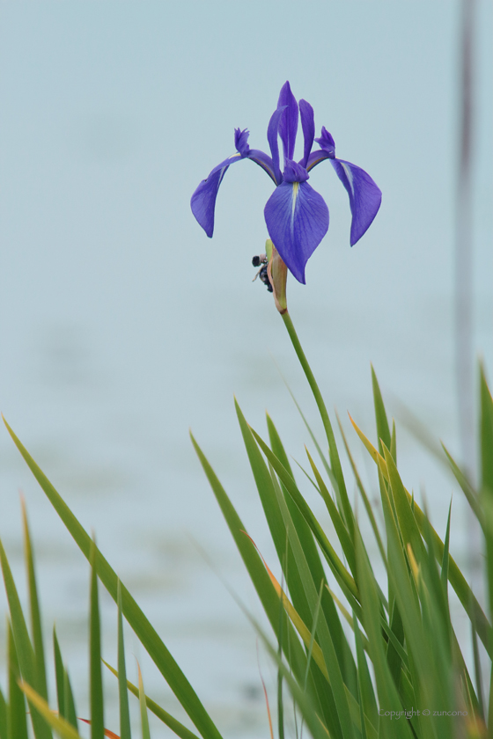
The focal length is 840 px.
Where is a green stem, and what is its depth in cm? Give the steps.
Location: (323, 416)
Edges: (286, 310), (349, 525)
Size in the image = sqrt((349 - 286)^2 + (525 - 310)^2) = 224 px
Real size: about 13.1 cm
Depth = focal length * real size / size in the image = 840 * 13.1 / 224 = 49.1 cm
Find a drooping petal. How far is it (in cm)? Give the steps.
Location: (296, 223)
Edges: (294, 182), (299, 281)
Size in the image = sqrt((299 - 294)^2 + (281 - 182)^2) = 99 px
Real size: about 5.7 cm
Depth = focal length * real size / size in the image = 840 * 5.7 / 99 = 48.4 cm
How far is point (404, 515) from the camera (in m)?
0.52
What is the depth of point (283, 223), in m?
0.48
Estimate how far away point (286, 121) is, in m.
0.55
